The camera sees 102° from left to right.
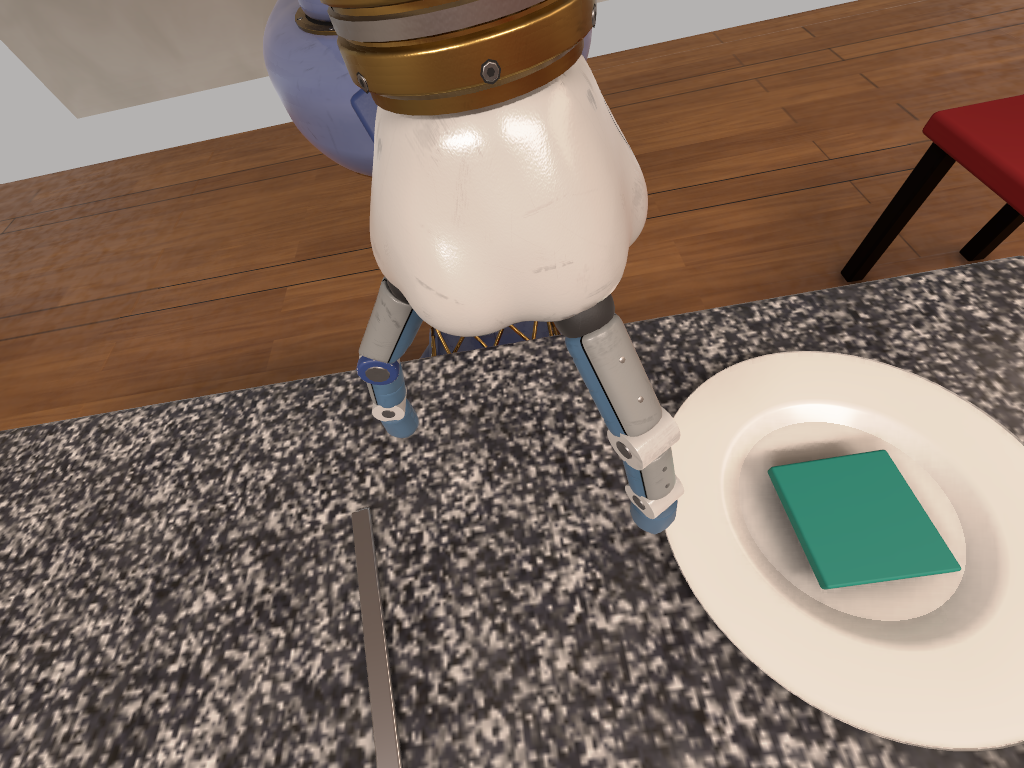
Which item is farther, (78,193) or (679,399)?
(78,193)

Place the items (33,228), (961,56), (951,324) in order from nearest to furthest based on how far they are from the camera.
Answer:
1. (951,324)
2. (961,56)
3. (33,228)

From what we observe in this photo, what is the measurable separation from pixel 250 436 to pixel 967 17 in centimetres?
344.7

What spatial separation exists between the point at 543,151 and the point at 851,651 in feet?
1.080

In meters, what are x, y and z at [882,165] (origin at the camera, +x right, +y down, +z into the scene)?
(1.391, -0.820, 1.556)

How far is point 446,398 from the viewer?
40.1 cm

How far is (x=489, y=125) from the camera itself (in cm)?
9.1

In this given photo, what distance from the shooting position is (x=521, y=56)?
0.080m

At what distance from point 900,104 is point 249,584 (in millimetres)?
2658

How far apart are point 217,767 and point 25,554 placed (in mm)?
286

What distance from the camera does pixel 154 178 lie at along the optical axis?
2.325 metres

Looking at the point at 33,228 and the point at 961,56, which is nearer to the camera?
the point at 961,56

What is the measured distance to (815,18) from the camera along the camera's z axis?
220.4cm

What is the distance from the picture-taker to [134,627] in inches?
13.03

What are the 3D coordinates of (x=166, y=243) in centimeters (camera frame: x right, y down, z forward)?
(-164.1, -66.7, 196.8)

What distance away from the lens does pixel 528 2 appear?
0.248 feet

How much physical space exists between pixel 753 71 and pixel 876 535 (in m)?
2.569

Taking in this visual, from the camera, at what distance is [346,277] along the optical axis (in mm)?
1657

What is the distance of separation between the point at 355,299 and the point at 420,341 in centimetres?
36.7

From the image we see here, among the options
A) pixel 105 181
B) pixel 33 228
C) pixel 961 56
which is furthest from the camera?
pixel 105 181

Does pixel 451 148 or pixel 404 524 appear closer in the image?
pixel 451 148

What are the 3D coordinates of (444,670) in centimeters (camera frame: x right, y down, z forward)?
(-4.7, 19.8, 28.6)

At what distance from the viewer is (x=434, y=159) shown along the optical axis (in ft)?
0.314
